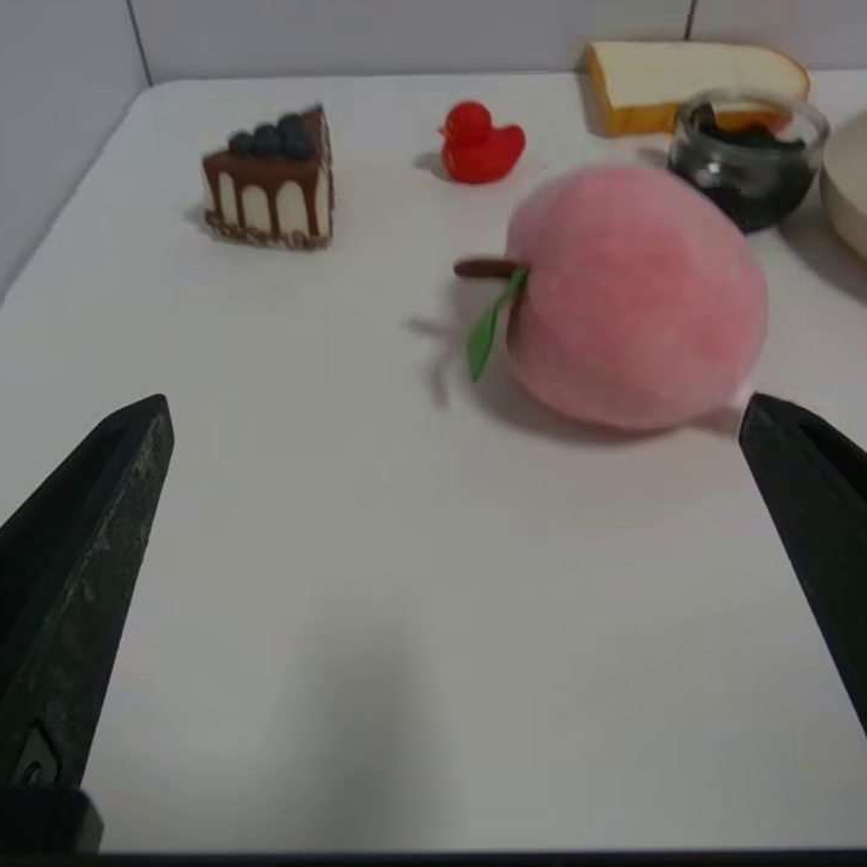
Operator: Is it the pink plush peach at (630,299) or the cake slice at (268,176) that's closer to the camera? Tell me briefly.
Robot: It's the pink plush peach.
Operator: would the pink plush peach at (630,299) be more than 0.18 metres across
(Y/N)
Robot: N.
